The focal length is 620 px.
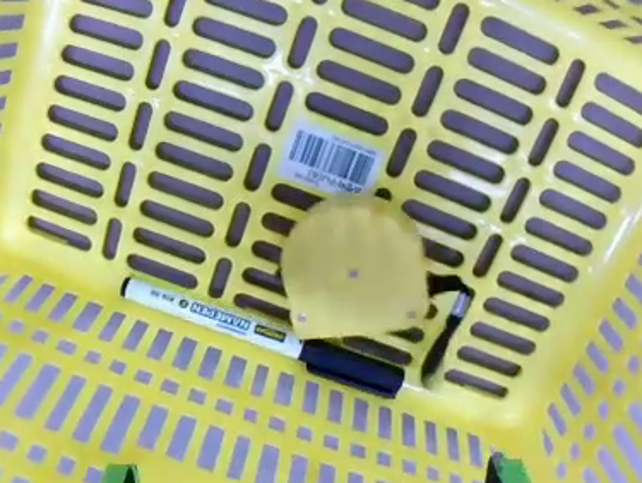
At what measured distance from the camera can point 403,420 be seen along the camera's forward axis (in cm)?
28.1

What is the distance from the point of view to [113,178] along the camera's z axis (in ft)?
0.866

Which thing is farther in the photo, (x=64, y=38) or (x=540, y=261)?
(x=540, y=261)

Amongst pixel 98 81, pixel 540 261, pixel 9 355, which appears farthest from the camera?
pixel 540 261

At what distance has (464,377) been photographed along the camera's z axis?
291mm

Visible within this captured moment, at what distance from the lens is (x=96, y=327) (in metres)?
0.260

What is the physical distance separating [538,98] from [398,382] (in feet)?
0.463

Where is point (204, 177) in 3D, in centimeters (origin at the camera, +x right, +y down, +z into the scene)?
(-4.9, -2.8, 26.2)

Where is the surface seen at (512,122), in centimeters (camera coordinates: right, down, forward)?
(7.9, -5.0, 24.7)

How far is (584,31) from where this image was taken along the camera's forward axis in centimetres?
22.7

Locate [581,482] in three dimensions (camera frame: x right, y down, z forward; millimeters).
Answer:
(112, 101, 237)

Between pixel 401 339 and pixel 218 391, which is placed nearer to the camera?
pixel 218 391

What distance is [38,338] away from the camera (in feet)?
0.794

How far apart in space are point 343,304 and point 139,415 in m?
0.094

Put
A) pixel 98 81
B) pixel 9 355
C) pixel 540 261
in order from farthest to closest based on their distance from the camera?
pixel 540 261
pixel 98 81
pixel 9 355

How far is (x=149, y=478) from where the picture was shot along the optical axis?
0.674 feet

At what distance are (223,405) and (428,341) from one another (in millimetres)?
100

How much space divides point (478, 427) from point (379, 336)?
0.070 m

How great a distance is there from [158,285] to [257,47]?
0.116m

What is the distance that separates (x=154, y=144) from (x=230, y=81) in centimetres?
4.3

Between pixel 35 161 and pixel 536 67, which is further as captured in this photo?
pixel 35 161

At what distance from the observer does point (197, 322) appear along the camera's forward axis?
285 millimetres

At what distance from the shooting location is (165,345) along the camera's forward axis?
26.7 centimetres
